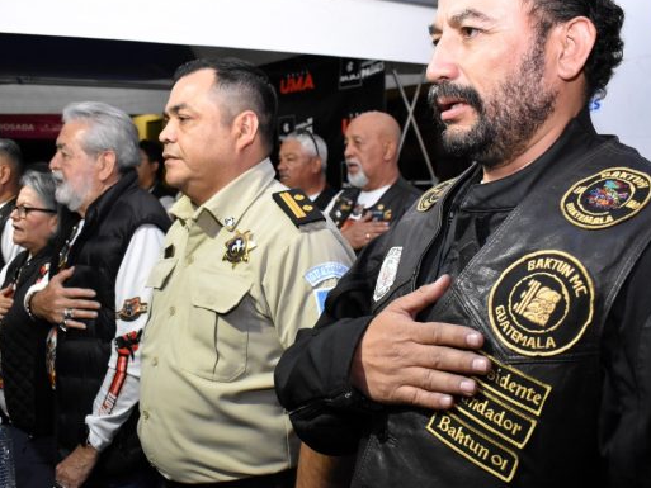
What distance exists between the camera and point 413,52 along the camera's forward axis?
137 inches

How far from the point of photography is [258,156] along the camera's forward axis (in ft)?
6.98

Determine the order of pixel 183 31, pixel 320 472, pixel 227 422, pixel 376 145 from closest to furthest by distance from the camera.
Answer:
pixel 320 472, pixel 227 422, pixel 183 31, pixel 376 145

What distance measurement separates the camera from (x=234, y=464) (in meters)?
1.75

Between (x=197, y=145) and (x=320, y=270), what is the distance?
609 millimetres

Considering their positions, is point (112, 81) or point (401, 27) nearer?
point (401, 27)

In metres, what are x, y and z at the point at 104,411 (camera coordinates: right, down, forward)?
(-0.80, 0.61, 2.28)

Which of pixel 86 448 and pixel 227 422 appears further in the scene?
pixel 86 448

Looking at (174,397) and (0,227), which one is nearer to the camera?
(174,397)

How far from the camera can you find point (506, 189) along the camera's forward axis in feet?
3.63

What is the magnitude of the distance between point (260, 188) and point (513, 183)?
1.09 meters

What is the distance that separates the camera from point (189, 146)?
2047 millimetres

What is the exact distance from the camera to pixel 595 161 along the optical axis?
39.8 inches

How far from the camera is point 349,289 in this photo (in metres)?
1.31

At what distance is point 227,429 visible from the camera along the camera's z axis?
69.3 inches

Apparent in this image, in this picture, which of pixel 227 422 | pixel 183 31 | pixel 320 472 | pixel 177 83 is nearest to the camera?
pixel 320 472

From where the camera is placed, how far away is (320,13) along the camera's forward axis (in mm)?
3091

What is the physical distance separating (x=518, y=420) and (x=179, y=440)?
3.82 ft

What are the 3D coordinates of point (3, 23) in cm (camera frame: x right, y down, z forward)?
(-127, -87, 237)

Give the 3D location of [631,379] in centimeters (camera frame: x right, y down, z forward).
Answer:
(40, 18, 86)

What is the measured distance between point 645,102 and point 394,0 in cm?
135

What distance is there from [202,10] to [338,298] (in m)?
1.93

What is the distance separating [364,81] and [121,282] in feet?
11.4
